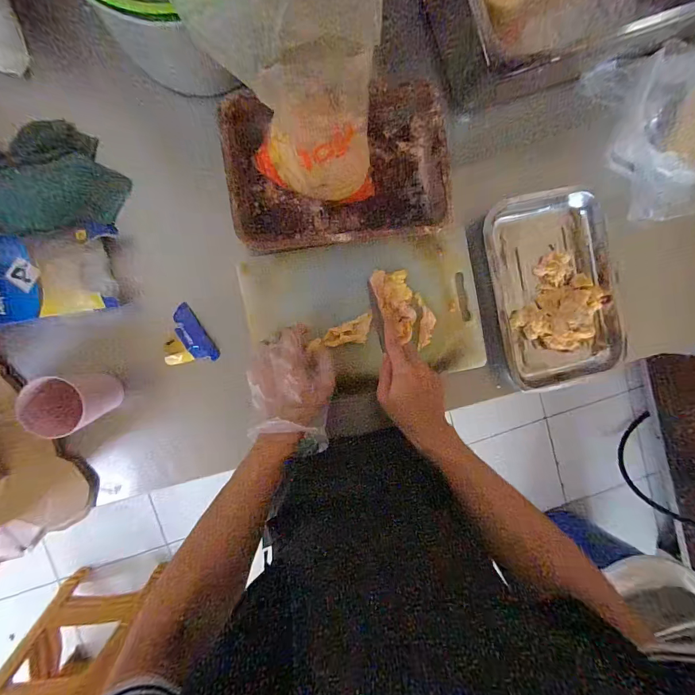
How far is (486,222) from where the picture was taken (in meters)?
0.523

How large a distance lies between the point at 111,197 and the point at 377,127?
15.31 inches

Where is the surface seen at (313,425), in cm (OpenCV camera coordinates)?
(-4.2, 10.1, 44.7)

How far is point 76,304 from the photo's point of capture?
1.529 ft

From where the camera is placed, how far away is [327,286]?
524 mm

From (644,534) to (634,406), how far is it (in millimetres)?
574

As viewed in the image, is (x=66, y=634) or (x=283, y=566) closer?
(x=283, y=566)

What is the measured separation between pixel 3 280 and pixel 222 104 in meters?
0.364

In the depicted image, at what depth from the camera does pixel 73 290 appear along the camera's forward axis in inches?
18.30

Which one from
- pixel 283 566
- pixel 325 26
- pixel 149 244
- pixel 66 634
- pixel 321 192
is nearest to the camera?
pixel 325 26

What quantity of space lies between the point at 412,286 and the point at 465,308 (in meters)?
0.093

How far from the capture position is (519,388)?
54.6 cm

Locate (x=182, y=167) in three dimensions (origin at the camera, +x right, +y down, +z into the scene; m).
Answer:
(-0.347, -0.382, 0.747)

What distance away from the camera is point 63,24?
53.6 centimetres

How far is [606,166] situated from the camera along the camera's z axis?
1.831 feet

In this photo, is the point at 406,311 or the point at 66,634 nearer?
the point at 406,311

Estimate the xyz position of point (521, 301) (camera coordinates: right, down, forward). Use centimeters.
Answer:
(28.2, -7.4, 55.5)

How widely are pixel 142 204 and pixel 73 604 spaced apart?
1347 mm

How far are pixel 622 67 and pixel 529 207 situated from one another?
24.6cm

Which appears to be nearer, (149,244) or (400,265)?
(400,265)

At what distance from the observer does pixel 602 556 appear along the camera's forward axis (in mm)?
1362

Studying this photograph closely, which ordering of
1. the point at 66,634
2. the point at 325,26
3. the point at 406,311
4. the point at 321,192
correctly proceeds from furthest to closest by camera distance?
1. the point at 66,634
2. the point at 406,311
3. the point at 321,192
4. the point at 325,26

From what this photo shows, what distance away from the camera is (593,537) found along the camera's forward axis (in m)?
1.400
